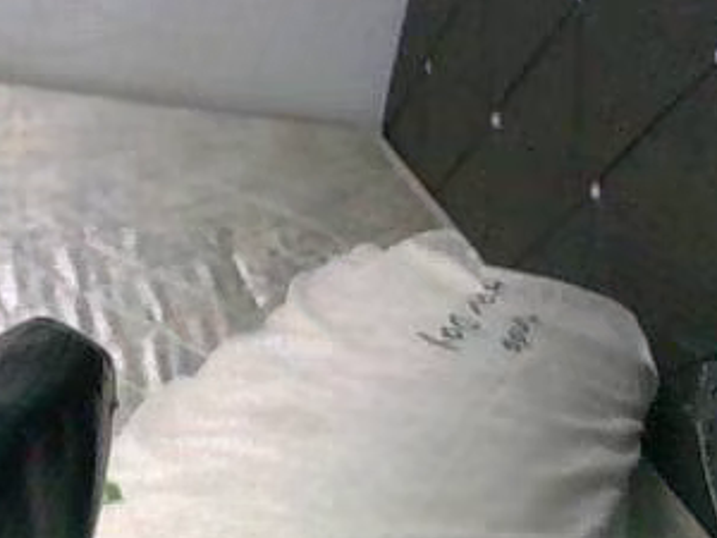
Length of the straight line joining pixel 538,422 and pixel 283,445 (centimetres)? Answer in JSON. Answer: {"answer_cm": 17.9}
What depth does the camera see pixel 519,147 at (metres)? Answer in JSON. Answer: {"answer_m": 1.172}
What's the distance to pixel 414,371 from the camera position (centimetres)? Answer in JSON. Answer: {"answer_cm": 64.0}
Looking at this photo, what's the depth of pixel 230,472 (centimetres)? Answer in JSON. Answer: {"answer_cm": 53.2}
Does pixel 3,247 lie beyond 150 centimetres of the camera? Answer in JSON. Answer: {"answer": false}
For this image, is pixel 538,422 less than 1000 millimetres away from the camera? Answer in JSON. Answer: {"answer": true}
